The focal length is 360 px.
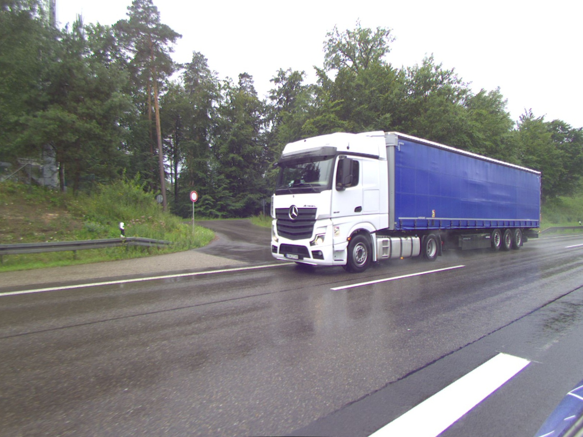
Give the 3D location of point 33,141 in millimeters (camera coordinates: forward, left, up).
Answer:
(13713, 9834, 2837)

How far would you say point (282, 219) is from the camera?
10818mm

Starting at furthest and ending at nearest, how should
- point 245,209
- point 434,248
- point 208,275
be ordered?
1. point 245,209
2. point 434,248
3. point 208,275

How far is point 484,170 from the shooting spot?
1472cm

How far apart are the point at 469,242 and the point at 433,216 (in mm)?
1772

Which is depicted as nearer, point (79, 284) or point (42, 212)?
point (79, 284)

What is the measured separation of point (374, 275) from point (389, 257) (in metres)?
1.76

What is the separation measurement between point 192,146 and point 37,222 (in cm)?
4289

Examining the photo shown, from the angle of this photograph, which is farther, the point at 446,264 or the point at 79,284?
the point at 446,264

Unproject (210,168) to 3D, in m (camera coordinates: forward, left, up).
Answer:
(54.64, 12.26, 7.38)

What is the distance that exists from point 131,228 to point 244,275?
762 cm

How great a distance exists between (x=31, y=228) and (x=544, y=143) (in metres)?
59.9

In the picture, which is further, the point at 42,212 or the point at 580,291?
the point at 42,212

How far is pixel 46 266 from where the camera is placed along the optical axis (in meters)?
11.3

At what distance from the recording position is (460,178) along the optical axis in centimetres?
1333

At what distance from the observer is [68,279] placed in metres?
8.63

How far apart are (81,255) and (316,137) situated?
355 inches

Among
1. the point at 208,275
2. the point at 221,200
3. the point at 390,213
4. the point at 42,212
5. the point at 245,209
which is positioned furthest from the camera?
the point at 245,209

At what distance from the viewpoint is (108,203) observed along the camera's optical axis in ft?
55.9

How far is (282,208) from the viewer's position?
424 inches

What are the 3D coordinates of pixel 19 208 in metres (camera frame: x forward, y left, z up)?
(13.37, 10.09, 0.34)

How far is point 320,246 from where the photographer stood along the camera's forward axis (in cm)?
952

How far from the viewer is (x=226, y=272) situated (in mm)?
9645
